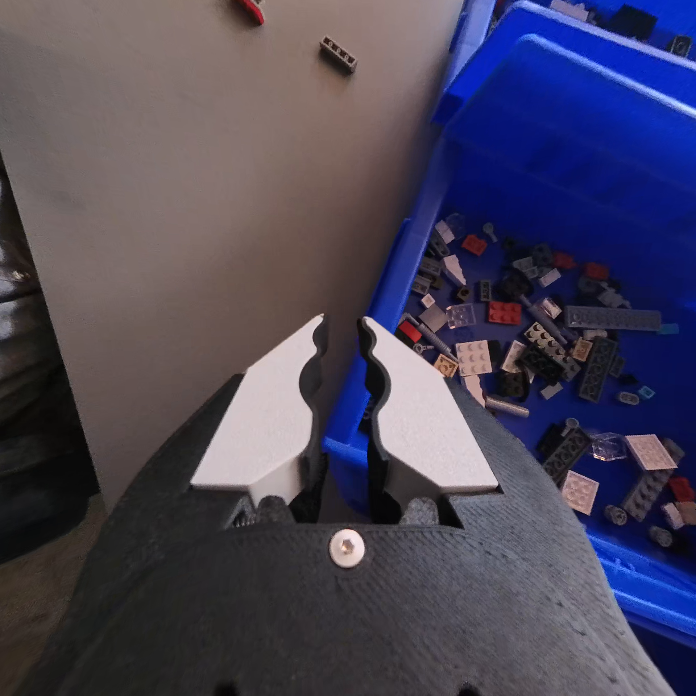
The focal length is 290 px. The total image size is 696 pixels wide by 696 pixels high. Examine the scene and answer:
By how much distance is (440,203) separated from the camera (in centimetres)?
17.4

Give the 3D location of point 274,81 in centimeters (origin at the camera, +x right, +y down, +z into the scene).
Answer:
(-5.8, -20.9, 22.8)

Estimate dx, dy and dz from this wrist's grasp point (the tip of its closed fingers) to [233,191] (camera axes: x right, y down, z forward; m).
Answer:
(-0.084, -0.103, 0.066)

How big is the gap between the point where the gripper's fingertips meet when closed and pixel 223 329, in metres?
0.105

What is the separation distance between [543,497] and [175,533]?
0.075 metres

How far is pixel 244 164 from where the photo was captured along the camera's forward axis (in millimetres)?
221

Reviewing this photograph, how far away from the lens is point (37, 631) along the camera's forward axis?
0.816m

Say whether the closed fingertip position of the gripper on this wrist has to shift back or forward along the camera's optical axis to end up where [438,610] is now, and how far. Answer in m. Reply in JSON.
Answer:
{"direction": "back", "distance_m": 0.109}

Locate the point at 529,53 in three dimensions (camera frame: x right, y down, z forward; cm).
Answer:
(8.2, -13.4, 13.3)

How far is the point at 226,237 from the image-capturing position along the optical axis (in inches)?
8.50

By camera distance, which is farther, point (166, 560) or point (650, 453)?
point (650, 453)

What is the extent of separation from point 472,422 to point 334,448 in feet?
0.284

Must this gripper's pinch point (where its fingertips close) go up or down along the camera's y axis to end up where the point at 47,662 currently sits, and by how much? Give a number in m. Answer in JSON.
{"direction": "down", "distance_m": 0.059}

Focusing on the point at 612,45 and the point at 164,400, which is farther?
the point at 164,400

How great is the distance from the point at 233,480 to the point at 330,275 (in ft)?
0.578

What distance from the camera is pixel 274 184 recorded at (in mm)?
222

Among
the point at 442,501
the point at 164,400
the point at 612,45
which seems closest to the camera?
the point at 442,501

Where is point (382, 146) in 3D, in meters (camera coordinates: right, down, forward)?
(0.028, -0.160, 0.231)

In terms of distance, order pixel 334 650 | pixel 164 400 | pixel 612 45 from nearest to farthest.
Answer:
pixel 334 650 < pixel 612 45 < pixel 164 400

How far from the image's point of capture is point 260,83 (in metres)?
0.228

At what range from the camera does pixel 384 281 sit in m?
0.172

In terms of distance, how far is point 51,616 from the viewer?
824 millimetres

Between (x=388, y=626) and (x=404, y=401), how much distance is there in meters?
0.052

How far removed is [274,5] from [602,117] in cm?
26.0

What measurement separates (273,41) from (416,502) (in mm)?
332

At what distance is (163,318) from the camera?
0.207 metres

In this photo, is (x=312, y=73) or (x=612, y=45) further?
(x=312, y=73)
